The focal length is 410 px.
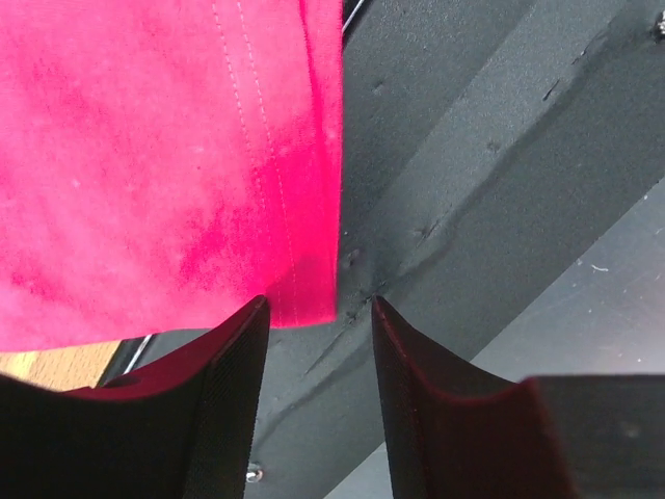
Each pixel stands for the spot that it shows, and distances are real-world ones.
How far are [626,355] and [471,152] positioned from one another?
144 millimetres

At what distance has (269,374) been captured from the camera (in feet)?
0.564

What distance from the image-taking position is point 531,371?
194 mm

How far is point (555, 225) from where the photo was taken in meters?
0.153

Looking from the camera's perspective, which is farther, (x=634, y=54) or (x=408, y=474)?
(x=634, y=54)

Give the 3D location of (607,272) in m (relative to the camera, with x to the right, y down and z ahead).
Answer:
(0.114, 0.008, 0.169)

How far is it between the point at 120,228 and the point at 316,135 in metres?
0.070

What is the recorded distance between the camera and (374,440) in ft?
0.670

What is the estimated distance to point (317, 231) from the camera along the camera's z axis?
14.1 centimetres

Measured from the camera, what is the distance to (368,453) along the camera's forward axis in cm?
21.0

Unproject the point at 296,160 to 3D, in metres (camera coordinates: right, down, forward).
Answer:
(-0.012, -0.029, 0.127)

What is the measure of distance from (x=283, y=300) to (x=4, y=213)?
92 millimetres

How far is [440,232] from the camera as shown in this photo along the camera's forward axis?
148mm

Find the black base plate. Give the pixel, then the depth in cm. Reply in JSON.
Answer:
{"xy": [468, 156], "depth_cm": 13.5}

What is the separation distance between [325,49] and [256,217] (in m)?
0.056

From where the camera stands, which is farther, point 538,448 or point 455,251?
point 455,251

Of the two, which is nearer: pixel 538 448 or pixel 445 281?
pixel 538 448

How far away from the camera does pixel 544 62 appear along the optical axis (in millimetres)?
122
